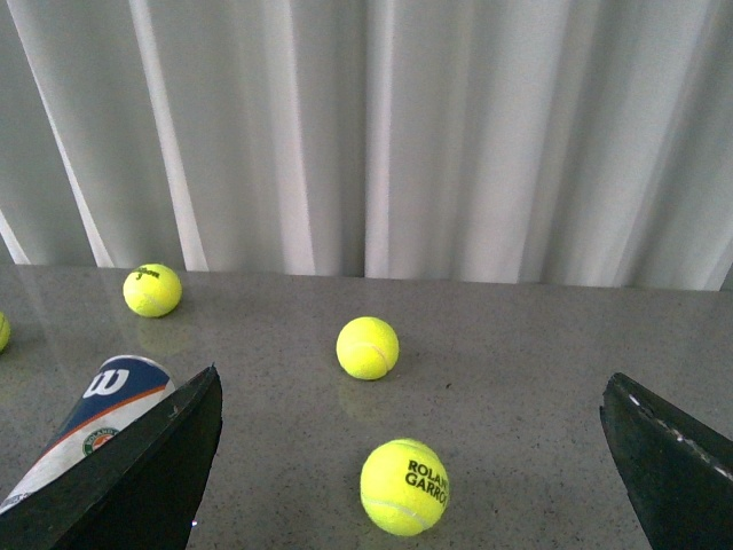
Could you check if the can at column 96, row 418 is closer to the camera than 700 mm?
yep
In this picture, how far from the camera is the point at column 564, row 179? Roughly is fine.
655 mm
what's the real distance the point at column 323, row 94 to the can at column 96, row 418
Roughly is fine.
431 mm
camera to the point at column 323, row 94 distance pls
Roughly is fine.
567 mm
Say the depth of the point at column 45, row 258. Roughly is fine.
724 mm
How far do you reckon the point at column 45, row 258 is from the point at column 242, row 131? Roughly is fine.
402 mm
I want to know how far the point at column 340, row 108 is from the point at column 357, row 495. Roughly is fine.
457 mm
